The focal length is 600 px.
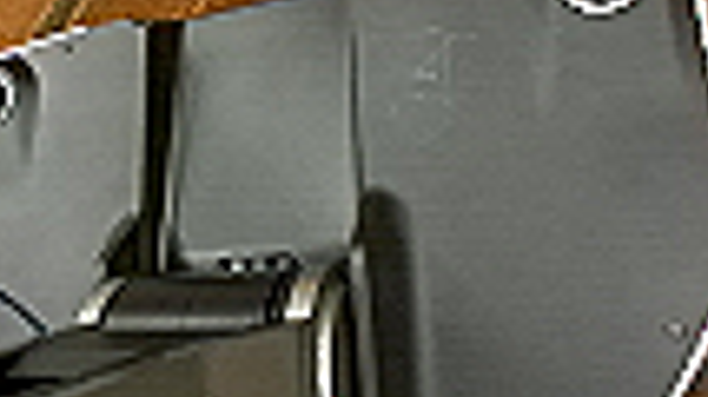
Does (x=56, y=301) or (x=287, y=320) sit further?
(x=56, y=301)

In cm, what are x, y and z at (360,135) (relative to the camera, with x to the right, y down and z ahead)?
(0.4, -4.5, 42.6)

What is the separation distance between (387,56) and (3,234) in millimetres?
373

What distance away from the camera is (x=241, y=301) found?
0.335m

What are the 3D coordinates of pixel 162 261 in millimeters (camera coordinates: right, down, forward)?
(-160, 52, 489)

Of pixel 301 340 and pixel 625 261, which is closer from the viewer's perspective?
pixel 301 340

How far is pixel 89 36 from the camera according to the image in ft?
1.727

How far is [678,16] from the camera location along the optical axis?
38.1 cm

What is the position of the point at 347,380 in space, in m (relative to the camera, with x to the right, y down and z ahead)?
(-0.005, 0.107, 0.357)

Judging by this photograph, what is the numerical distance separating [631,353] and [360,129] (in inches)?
8.57

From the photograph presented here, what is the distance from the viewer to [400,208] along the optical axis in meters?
0.405

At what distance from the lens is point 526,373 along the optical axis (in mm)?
372

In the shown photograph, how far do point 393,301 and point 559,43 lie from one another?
199 mm

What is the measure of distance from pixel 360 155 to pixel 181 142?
0.177m

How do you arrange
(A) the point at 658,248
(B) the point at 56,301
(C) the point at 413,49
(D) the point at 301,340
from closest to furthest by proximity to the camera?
(D) the point at 301,340
(A) the point at 658,248
(C) the point at 413,49
(B) the point at 56,301

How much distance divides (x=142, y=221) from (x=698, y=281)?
1.277 ft

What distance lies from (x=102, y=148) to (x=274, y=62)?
0.545ft

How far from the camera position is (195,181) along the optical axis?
19.65 inches

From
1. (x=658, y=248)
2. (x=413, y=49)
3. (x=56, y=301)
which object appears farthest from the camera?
(x=56, y=301)

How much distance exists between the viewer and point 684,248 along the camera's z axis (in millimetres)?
366

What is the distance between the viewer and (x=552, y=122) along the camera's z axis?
394 mm

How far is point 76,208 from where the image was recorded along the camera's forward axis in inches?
19.50

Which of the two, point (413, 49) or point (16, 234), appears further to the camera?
point (16, 234)
